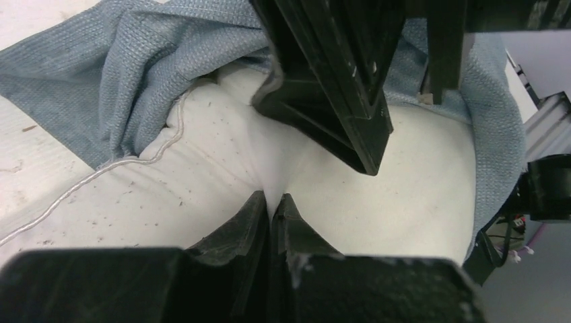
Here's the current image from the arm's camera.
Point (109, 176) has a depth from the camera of 158mm.
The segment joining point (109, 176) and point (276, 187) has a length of 92mm.
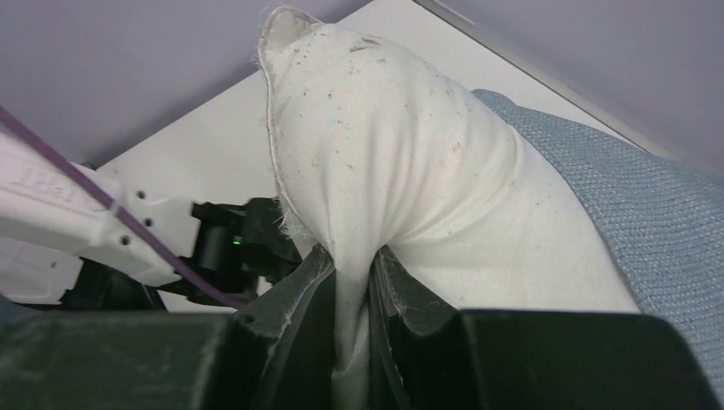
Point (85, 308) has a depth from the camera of 417mm.
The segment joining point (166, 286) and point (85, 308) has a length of 233mm.
